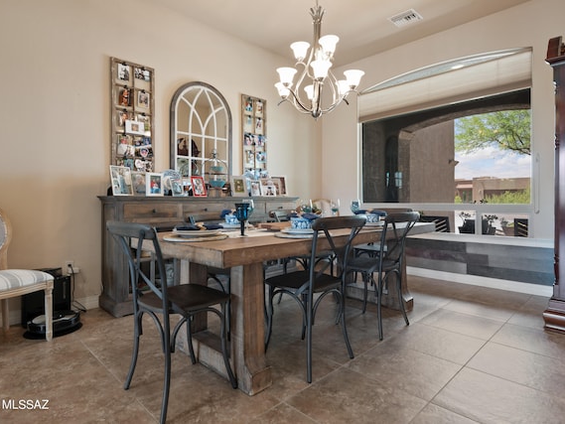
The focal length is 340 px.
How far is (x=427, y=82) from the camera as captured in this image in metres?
4.39

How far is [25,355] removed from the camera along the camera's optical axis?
6.92 ft

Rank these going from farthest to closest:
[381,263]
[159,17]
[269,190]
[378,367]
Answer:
[269,190] > [159,17] > [381,263] > [378,367]

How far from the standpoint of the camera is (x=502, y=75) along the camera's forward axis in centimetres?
378

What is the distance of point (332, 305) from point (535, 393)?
1649 mm

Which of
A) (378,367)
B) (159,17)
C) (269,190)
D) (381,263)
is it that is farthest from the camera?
(269,190)

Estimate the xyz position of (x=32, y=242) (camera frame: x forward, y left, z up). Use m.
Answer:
(2.79, 2.08, -0.26)

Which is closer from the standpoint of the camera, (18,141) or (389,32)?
(18,141)

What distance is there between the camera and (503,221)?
12.6 ft

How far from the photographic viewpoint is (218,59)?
4061 millimetres

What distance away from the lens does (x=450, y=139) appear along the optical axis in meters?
4.36

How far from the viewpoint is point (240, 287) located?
5.57 feet

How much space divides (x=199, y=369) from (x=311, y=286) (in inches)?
32.0

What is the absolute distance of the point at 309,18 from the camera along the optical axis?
377 centimetres

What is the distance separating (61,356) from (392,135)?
4552 millimetres

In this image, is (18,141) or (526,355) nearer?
(526,355)

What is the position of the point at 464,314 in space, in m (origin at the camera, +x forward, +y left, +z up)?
(2.88, -1.55, -0.87)

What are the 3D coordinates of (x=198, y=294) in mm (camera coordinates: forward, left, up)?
(1774, 445, -434)

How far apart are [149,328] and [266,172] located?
2545mm

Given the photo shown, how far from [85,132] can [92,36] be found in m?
0.89

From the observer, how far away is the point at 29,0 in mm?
2746

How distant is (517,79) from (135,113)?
4.04m

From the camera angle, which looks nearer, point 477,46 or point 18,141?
point 18,141
